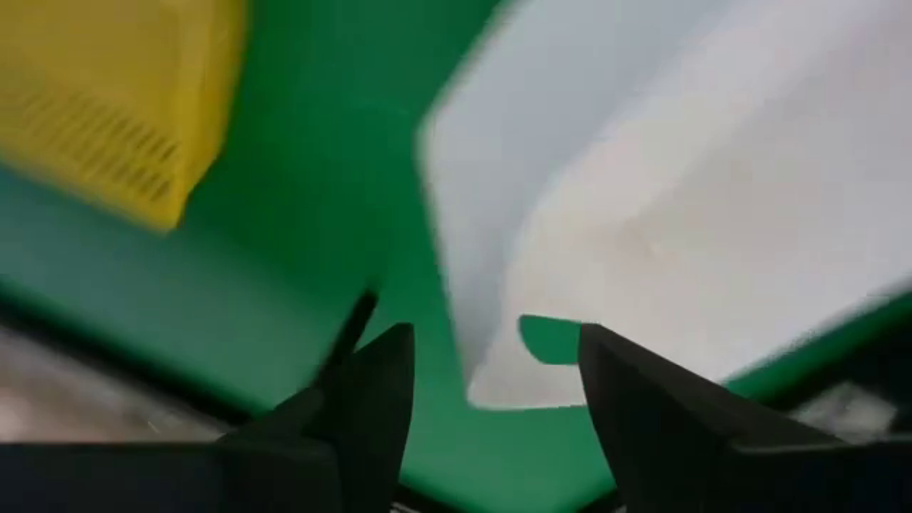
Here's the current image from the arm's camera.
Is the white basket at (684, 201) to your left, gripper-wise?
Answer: no
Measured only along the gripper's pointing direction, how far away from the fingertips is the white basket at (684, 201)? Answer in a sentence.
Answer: I'd say 13.0 centimeters.
